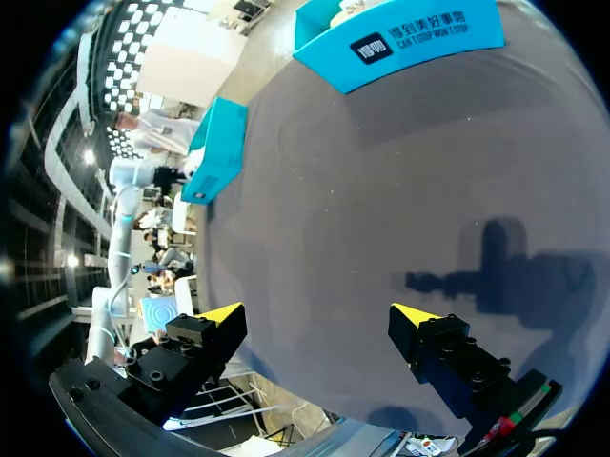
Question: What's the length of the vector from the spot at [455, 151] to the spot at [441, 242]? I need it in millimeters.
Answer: 123 millimetres.

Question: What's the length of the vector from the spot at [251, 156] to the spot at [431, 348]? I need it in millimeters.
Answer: 623 millimetres.

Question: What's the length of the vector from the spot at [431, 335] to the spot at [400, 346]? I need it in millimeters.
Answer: 34 millimetres.

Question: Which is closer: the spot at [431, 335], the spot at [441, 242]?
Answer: The spot at [431, 335].

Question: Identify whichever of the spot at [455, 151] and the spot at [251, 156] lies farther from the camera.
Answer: The spot at [251, 156].

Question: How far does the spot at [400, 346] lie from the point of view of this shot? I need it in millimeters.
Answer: 92 millimetres.

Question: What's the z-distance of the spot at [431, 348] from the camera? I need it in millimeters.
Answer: 61 millimetres.

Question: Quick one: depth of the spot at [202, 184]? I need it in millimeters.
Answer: 625 millimetres.

